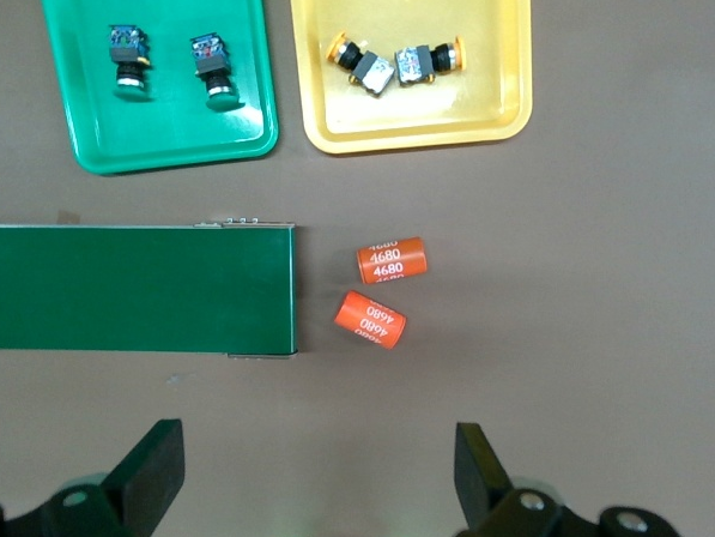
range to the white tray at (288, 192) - can't see any white tray
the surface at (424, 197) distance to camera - 22.8 inches
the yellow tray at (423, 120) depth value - 22.1 inches
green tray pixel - (161, 138)
